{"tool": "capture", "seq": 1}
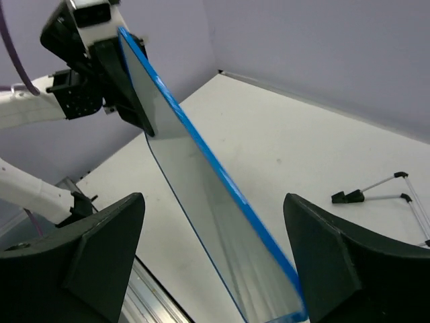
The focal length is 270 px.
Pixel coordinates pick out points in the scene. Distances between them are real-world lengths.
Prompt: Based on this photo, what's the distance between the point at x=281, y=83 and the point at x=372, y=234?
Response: around 96.3 cm

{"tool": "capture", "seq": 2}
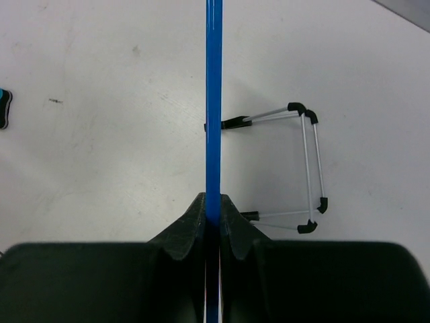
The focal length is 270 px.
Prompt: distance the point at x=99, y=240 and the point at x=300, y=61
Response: around 44.6 cm

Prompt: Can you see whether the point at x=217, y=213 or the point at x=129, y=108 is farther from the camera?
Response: the point at x=129, y=108

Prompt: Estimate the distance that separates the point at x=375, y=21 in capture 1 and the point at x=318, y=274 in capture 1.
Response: around 72.7 cm

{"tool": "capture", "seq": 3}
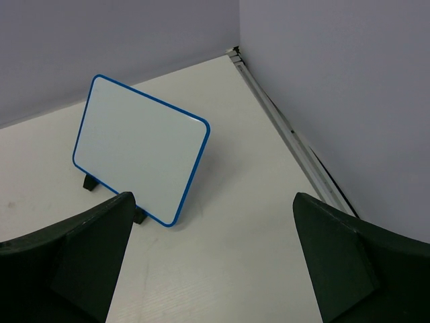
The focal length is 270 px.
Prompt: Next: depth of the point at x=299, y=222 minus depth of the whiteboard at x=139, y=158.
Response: around -37.6 cm

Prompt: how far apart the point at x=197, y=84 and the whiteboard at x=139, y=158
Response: around 31.1 cm

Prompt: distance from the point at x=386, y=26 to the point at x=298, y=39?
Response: around 20.3 cm

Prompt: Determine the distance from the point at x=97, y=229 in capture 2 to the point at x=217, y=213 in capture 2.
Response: around 41.1 cm

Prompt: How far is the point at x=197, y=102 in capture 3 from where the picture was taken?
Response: around 68.8 cm

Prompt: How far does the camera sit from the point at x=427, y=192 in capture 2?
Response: around 38.5 cm

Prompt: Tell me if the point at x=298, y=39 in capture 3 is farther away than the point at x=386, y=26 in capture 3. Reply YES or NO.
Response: YES

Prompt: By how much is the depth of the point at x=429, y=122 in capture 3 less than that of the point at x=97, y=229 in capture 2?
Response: 15.6 cm

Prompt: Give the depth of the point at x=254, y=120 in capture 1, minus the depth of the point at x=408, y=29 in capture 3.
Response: 59.8 cm

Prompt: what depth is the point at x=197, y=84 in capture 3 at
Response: around 72.5 cm

